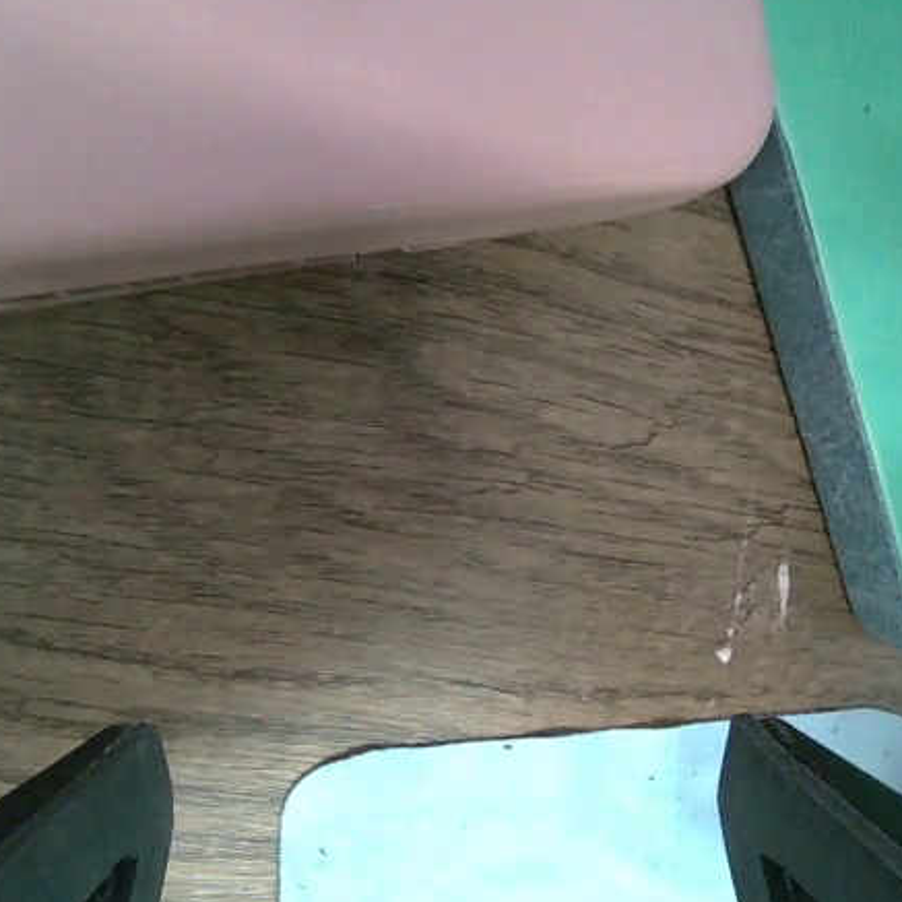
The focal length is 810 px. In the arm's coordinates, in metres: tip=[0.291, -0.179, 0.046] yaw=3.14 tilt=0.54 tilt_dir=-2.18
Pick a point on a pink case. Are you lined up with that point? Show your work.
Pink case: at (246, 116)
Going straight down, the gripper lands at: (369, 687)
Gap right in the image ≈ -0.022 m
Gap up in the image ≈ 0.077 m
Image right, in the arm's axes = (cos(yaw), sin(yaw)) = (cos(3.14), sin(3.14)) = (-1.000, 0.002)
Image up, in the arm's axes = (-sin(yaw), cos(yaw)) = (-0.002, -1.000)
Move = gap right · image right + gap up · image up = -0.022 · (-1.000, 0.002) + 0.077 · (-0.002, -1.000) = (0.022, -0.077) m
New position = tip + move = (0.291, -0.179) + (0.022, -0.077) = (0.313, -0.256) m
Length of the move = √(0.022² + (-0.077)²) = 0.080 m
Lined up (within 0.02 m)? 0.080 ≥ 0.02, so no
